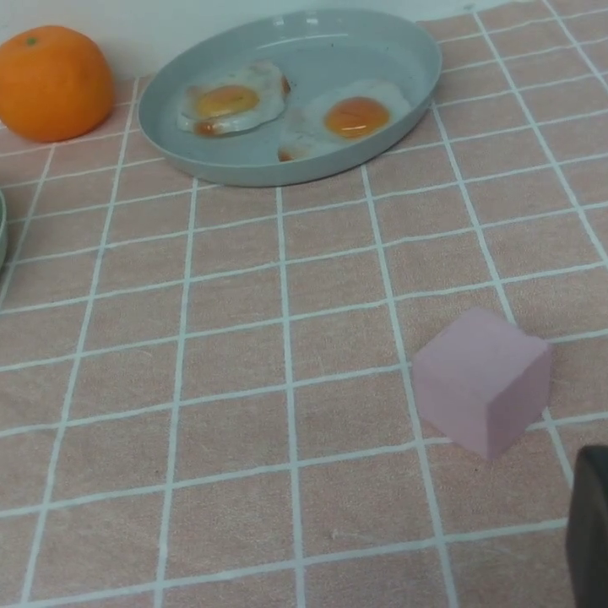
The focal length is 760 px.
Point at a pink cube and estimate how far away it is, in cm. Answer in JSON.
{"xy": [481, 366], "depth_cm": 25.9}
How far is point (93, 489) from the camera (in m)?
0.294
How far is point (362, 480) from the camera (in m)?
0.277
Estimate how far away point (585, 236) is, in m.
0.352
